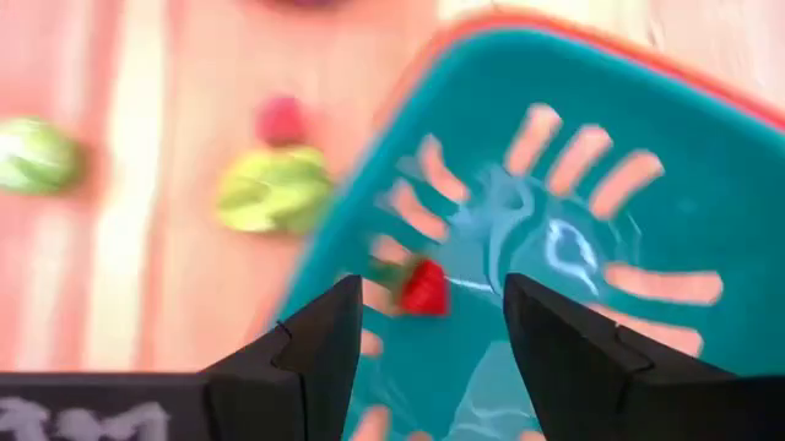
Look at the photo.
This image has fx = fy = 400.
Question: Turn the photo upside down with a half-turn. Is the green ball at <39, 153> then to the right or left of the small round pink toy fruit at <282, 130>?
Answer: right

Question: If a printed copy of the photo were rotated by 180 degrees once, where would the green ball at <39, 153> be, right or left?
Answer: right

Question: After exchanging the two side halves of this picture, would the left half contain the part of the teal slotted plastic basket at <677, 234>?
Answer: yes

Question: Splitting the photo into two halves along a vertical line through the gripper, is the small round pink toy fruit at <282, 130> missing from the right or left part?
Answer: right

